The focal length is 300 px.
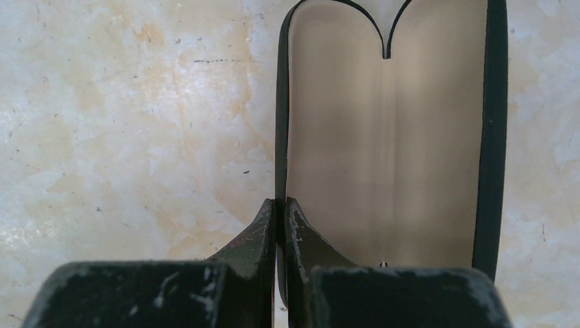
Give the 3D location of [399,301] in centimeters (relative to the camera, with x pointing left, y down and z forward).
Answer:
(-1.1, 1.4, 3.1)

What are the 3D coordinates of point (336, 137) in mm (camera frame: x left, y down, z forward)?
(-25, -16, 164)

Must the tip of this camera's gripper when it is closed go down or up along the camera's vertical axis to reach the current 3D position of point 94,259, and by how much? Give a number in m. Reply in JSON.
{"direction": "down", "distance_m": 0.038}

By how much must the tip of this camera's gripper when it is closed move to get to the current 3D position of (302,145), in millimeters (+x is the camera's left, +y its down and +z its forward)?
(-11, -32, 11)

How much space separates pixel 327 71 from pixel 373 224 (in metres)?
0.09

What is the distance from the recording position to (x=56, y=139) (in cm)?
16.6

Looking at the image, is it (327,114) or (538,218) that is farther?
(538,218)

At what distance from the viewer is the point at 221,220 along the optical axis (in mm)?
180

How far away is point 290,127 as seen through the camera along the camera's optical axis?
15.7cm

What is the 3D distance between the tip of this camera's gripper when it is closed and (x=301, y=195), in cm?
1.6

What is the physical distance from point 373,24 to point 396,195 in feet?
0.31

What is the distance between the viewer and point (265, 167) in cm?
17.5

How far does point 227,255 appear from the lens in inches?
3.18

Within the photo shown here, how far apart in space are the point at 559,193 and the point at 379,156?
12.5cm

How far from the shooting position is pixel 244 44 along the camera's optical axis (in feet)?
0.53

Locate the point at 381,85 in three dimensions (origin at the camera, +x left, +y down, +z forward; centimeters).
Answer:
(-5.1, -4.5, 16.4)

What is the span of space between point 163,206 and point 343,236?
0.352 feet

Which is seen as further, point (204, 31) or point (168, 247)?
point (168, 247)

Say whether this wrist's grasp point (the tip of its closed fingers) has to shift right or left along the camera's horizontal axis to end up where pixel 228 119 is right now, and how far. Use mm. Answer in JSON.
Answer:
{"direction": "left", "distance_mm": 31}

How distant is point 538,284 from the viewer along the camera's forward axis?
19.8cm

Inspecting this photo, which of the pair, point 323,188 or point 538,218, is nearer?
point 323,188

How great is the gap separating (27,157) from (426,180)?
0.22 m

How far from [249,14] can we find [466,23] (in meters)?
0.11

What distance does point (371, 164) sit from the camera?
0.17m

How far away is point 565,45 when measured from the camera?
16.9 cm
